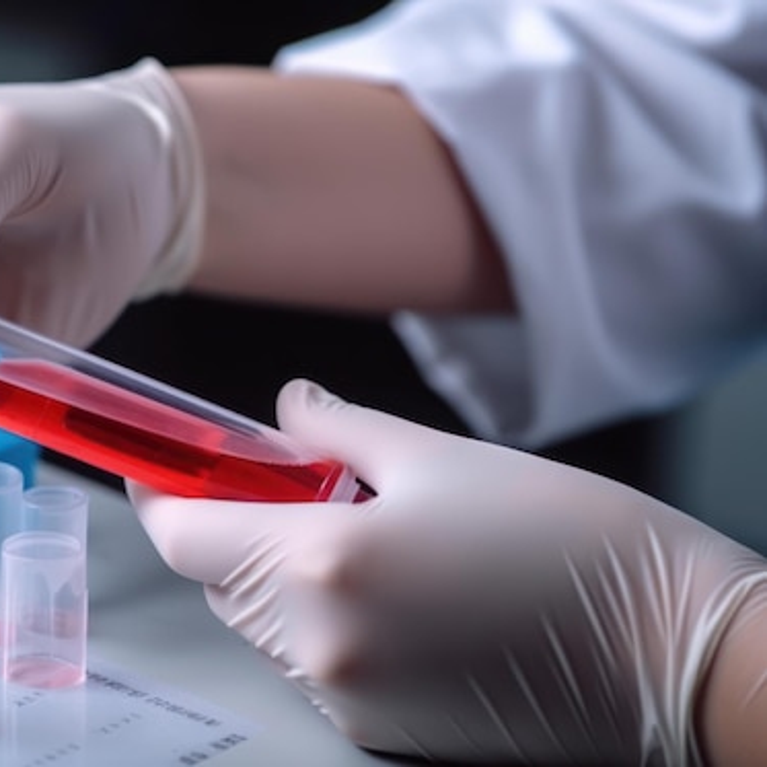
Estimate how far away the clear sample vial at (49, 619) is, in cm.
75.8
